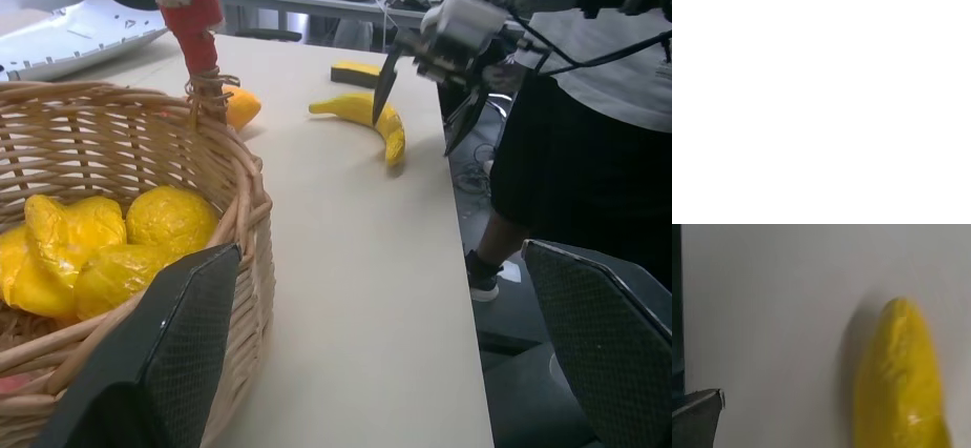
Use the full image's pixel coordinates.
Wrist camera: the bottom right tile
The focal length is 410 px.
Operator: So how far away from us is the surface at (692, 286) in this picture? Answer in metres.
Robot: 0.144 m
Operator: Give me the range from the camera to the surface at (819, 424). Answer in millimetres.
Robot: 135 mm
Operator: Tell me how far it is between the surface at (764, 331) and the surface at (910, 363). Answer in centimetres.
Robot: 5.1 cm
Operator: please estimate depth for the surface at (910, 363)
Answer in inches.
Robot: 4.7 in
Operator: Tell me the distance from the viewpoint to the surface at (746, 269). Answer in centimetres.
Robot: 14.5 cm
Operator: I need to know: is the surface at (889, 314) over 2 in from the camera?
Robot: yes
